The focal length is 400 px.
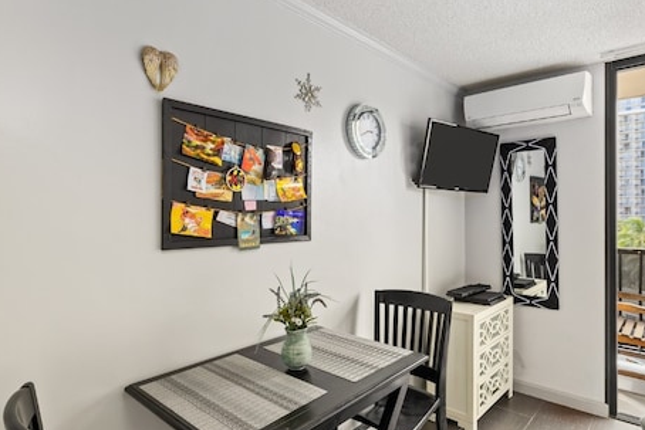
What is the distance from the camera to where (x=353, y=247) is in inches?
90.6

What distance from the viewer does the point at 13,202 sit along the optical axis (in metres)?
1.26

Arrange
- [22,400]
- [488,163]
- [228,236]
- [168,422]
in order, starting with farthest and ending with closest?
[488,163]
[228,236]
[168,422]
[22,400]

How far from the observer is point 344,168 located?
7.43ft

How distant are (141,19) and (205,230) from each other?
2.61 ft

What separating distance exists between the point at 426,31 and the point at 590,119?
139 centimetres

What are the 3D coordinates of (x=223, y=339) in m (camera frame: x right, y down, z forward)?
(-0.41, 0.54, 1.74)

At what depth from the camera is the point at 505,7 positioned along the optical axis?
194 cm

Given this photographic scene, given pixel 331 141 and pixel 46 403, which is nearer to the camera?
pixel 46 403

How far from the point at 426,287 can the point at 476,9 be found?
1806 millimetres

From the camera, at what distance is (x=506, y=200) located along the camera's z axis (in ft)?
10.0

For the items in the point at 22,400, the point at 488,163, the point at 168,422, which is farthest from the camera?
the point at 488,163

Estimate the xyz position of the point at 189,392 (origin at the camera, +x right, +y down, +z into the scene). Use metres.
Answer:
(-0.44, 0.60, 1.38)

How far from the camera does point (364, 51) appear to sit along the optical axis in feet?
7.86

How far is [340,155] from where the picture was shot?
2.24m

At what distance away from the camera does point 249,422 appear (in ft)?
3.86

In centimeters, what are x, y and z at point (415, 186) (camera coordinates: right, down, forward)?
(68, -20, 279)

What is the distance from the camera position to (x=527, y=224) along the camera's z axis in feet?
9.71

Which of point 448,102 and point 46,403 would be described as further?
point 448,102

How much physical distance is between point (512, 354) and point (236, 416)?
2.47 meters

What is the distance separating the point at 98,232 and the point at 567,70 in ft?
9.95

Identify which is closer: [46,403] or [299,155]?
[46,403]

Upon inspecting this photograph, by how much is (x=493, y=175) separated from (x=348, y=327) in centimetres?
181
